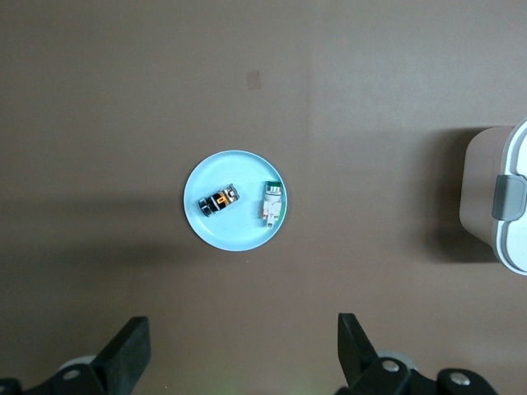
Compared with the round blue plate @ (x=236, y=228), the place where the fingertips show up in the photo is lower.
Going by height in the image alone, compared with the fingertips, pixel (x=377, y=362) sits lower.
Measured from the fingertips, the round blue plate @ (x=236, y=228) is 43.6 cm away.
